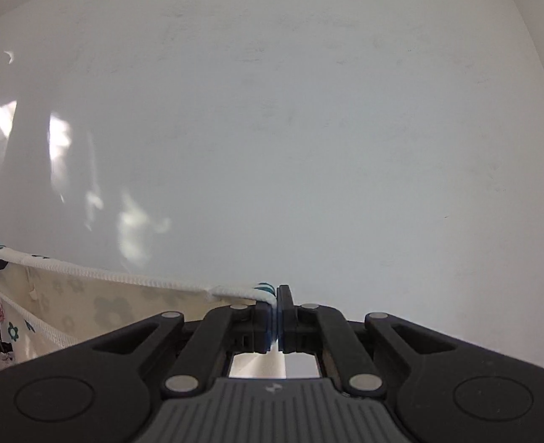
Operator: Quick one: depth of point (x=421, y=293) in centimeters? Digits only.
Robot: 71.3
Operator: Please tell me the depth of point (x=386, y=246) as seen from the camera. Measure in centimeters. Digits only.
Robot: 72.7
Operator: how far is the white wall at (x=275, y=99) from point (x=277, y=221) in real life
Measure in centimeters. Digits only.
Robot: 31.3
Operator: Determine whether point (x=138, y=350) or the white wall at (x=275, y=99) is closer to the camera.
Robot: point (x=138, y=350)
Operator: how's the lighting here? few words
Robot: Soft and dim, with bright patches at upper left
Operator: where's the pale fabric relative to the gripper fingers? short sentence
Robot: Part of the fabric is between the gripper fingers, and the rest extends to the left behind them.
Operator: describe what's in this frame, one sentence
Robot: A black gripper at the bottom of the frame holds a pale cloth with teal and white trim that stretches off to the left, in front of a plain white-grey wall.
